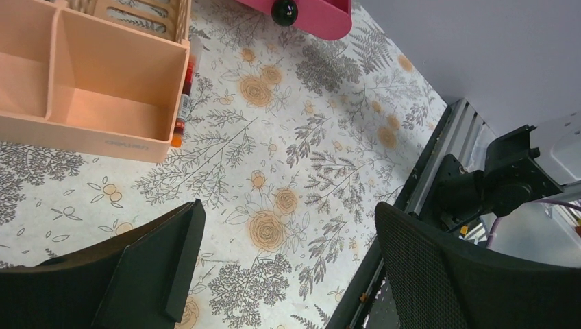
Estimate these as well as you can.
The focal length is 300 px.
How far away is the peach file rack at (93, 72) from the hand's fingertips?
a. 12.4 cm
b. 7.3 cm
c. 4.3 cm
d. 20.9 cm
d.
